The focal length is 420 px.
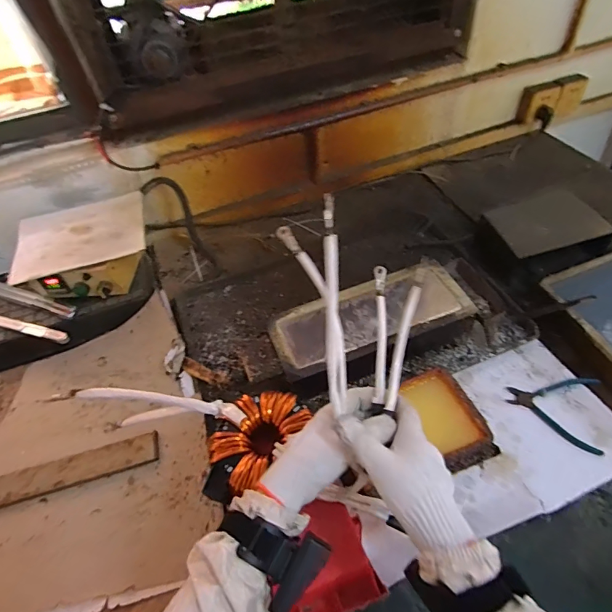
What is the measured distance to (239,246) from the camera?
1020 mm

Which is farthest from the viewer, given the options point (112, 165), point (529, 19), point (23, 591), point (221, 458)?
point (529, 19)

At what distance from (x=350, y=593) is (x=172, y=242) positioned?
86.0 centimetres

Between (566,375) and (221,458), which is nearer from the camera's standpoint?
(221,458)

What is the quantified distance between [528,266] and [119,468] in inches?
33.69

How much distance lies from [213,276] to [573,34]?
3.560 ft

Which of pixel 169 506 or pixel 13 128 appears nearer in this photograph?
pixel 169 506

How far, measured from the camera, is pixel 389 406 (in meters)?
0.439

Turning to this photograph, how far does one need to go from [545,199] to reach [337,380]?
0.760m

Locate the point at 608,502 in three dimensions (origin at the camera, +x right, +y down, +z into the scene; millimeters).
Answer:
(992, 645, 1385)

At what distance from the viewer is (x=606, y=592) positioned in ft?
4.153

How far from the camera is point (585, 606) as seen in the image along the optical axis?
127.3 cm

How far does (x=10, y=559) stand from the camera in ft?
2.117

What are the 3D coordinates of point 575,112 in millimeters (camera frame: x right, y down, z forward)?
(788, -565, 1236)

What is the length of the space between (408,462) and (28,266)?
0.821 m

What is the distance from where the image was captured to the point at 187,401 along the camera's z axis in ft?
1.906

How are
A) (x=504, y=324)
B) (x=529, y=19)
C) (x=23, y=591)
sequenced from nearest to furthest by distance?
(x=23, y=591), (x=504, y=324), (x=529, y=19)

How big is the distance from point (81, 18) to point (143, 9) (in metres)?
0.165

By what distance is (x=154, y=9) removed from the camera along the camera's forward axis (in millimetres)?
849

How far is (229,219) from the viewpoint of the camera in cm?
108.7

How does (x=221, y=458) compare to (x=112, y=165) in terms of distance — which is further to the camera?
(x=112, y=165)

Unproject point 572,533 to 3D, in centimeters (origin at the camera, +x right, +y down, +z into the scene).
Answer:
(83.8, 71.4, 132.7)

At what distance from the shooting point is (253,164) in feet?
3.412
